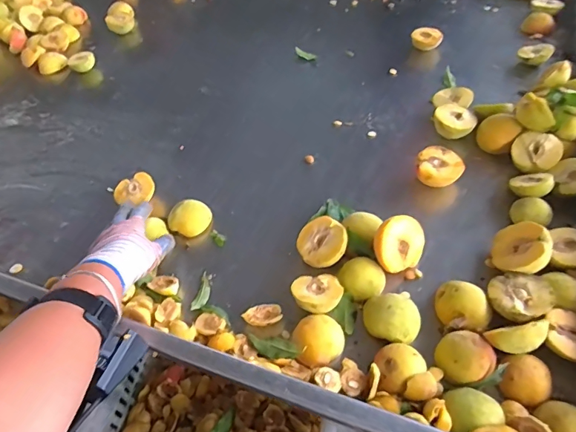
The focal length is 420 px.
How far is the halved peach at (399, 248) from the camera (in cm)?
53.2
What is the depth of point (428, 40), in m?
0.866
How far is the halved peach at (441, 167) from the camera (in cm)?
63.3
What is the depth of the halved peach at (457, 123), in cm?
69.5
